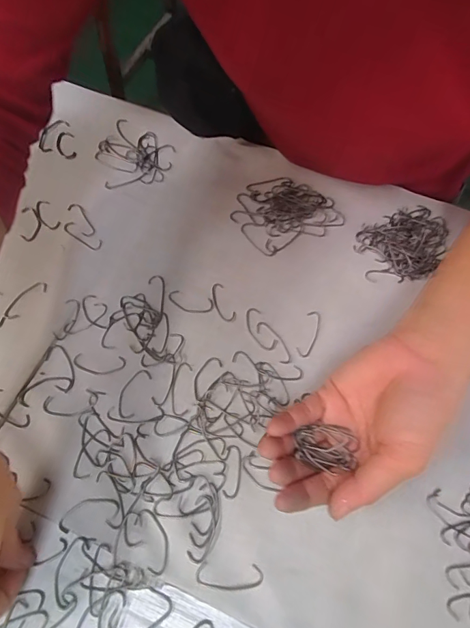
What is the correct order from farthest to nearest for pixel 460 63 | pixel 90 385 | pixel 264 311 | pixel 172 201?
1. pixel 172 201
2. pixel 264 311
3. pixel 90 385
4. pixel 460 63

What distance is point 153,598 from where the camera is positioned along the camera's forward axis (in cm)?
24.9

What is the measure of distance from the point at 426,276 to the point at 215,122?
0.847ft

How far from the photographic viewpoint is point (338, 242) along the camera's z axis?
0.373 metres

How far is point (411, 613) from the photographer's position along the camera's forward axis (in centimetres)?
25.7

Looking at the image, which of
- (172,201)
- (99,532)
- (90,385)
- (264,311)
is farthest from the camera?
(172,201)

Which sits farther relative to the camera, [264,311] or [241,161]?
[241,161]

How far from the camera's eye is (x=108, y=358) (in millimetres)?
309

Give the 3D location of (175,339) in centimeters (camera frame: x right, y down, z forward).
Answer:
(-4.8, 2.0, 32.0)

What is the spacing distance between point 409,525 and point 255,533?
104 millimetres

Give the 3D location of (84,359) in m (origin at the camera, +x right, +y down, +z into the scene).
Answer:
(-0.116, 0.034, 0.307)

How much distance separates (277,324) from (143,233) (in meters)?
0.145

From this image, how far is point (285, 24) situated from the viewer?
8.19 inches

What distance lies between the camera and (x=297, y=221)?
1.246ft

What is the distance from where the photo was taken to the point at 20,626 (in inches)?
9.35

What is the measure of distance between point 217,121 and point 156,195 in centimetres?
11.0

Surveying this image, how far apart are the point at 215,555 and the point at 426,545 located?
13.9 centimetres

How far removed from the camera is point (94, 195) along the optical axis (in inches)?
14.90

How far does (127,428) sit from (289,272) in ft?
0.610

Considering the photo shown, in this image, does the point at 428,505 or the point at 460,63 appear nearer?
the point at 460,63

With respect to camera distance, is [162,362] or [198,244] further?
[198,244]

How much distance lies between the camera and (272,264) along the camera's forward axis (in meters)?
0.359

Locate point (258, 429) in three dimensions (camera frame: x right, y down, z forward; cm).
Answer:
(1.7, 8.3, 29.4)
